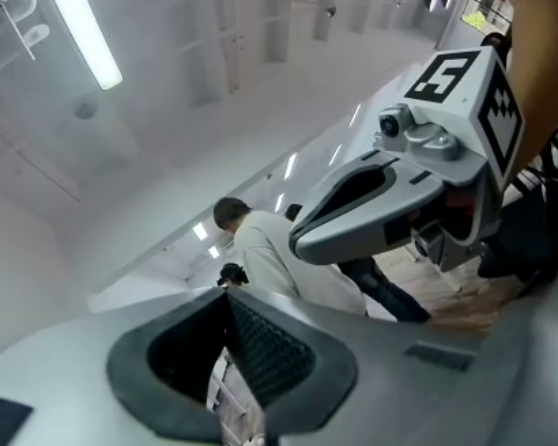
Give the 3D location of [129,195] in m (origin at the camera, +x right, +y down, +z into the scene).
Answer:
(-1.558, -0.261, 1.781)

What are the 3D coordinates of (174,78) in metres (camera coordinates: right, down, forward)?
(-1.085, -1.605, 1.712)

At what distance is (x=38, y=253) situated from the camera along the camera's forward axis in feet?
3.575

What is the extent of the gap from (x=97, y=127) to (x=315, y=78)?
312.2cm

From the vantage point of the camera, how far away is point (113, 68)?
0.834 m

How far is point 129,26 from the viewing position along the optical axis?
0.954m

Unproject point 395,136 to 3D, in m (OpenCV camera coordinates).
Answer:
(0.094, -0.064, 0.149)

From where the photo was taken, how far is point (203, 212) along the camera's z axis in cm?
191.3

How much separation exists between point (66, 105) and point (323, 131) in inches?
115.12

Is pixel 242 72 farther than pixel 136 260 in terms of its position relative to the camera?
Yes

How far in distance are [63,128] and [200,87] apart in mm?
1666

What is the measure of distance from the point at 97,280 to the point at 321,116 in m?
3.256

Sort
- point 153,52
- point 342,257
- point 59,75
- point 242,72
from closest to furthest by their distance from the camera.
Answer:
point 342,257 → point 59,75 → point 153,52 → point 242,72

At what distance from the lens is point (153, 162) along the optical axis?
1.946 metres

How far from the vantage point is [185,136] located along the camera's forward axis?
2.121m

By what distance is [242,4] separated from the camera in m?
1.510

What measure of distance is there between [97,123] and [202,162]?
1.190 m

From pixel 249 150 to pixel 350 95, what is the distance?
1931 mm

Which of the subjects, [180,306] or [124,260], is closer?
[180,306]

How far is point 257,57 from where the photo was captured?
2.409m

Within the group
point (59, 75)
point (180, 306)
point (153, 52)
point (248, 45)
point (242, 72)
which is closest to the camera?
point (180, 306)

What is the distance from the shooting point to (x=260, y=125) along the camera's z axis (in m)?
2.344

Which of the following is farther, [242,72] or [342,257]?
[242,72]
